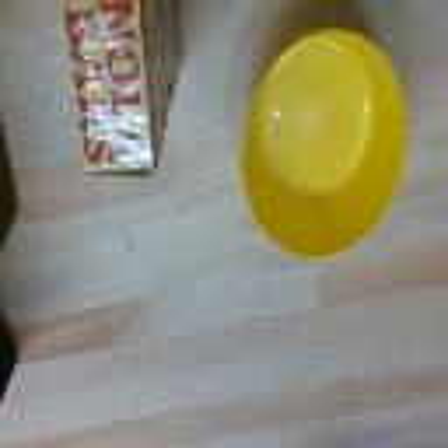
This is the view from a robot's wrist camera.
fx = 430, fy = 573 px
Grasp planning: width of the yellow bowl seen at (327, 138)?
11 centimetres
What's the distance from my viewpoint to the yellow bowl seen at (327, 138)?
Close to 32 centimetres.
